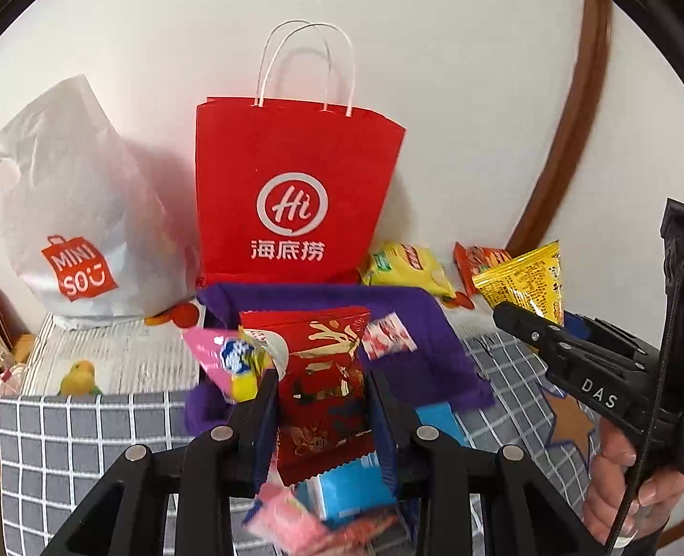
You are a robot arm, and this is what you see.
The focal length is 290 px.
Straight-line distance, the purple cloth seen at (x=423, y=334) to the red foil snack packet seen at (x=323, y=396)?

0.341 meters.

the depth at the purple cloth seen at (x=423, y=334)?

0.416 meters.

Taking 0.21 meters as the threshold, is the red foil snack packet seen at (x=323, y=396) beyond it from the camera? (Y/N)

N.

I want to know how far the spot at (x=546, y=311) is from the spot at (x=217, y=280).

0.371 meters.

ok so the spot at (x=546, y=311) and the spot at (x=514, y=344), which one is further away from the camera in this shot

The spot at (x=514, y=344).

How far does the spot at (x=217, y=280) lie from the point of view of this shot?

0.371 meters.

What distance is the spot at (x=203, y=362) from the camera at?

0.245 meters.

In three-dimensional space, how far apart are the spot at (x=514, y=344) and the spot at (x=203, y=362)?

0.500 meters.

